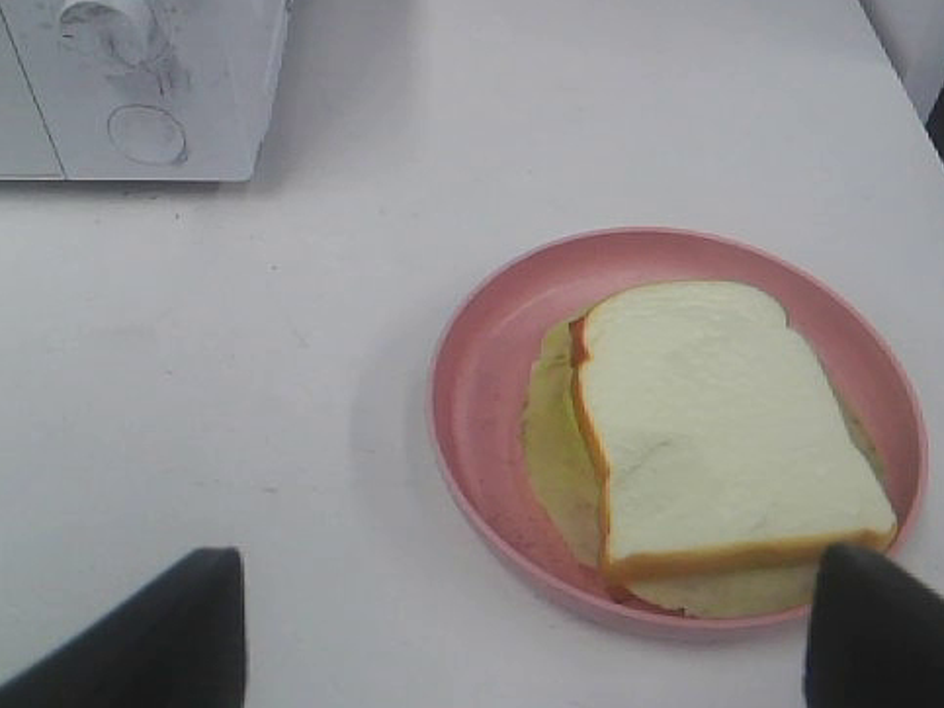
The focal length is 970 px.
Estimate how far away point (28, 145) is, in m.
0.484
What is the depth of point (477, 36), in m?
0.635
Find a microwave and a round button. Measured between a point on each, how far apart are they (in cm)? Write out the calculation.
Microwave: pixel (73, 53), depth ≈ 44.5 cm
Round button: pixel (147, 135), depth ≈ 48.1 cm
Offset in the image plane ≈ 3.4 cm
Depth offset = 48.1 − 44.5 = 3.6 cm
Total distance = √(offset in the image plane² + depth offset²) = √(3.4² + 3.6²) = 5.0 cm
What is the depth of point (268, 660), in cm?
36.4
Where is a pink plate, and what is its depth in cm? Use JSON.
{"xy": [489, 343], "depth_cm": 45.1}
